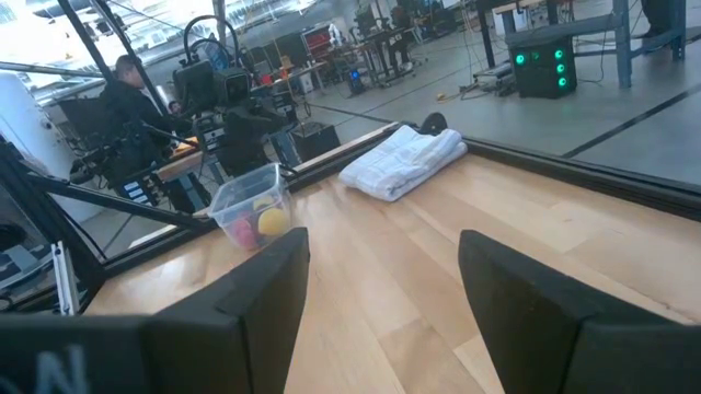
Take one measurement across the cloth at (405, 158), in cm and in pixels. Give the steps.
Physical size ≈ 17.6 cm
Edges: (360, 190), (449, 129)
Size in the image = sqrt((449 - 360)^2 + (190 - 129)^2) = 108 px
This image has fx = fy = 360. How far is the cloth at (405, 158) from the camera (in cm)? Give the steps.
Depth = focal length * physical size / size in the image = 360 * 17.6 / 108 = 58.7 cm
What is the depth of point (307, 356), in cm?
33.1
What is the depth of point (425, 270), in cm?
37.9
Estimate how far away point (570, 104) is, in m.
2.878
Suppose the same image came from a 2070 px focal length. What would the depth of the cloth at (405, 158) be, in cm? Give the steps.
Depth = focal length * physical size / size in the image = 2070 * 17.6 / 108 = 337.3 cm
